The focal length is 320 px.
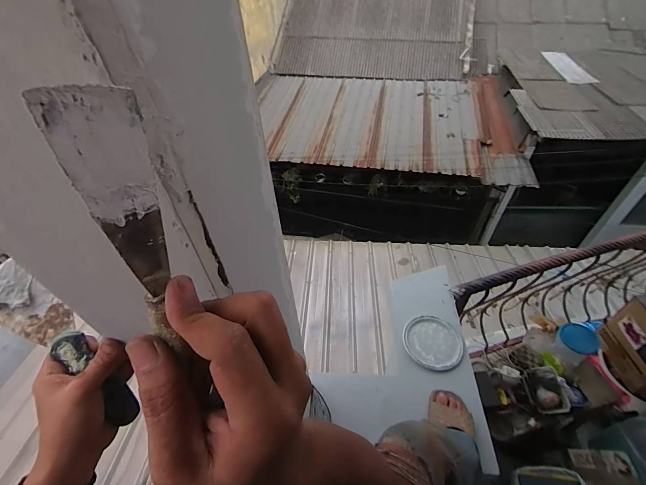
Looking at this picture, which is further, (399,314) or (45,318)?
(399,314)

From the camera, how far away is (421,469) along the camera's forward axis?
440 millimetres

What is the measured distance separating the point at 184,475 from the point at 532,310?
2009 mm

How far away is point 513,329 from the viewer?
2049mm

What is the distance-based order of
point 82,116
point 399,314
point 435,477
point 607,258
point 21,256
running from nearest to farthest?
point 82,116
point 21,256
point 435,477
point 399,314
point 607,258

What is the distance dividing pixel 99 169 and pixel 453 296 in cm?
113.0

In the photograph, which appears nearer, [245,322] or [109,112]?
[109,112]

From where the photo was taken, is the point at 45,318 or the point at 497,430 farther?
the point at 497,430

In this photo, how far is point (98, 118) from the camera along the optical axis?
0.408 feet

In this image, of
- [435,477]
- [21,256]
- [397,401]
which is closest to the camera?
[21,256]

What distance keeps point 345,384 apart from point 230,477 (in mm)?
901

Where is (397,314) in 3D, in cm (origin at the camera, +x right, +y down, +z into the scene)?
(25.1, 24.3, 108.3)

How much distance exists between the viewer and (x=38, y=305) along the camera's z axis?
324mm

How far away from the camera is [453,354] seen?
3.175 feet

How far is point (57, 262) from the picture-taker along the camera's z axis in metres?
0.23

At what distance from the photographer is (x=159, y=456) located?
0.463 feet

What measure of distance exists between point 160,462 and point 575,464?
7.563 feet

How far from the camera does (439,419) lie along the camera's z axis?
81.2 cm

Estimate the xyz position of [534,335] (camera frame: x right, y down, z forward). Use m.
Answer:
(1.114, 0.486, 1.694)

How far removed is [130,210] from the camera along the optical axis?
0.14m

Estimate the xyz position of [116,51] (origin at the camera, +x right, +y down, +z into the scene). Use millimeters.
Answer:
(-84, -77, 131)

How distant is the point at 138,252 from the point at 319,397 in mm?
858

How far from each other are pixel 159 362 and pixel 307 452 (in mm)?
115
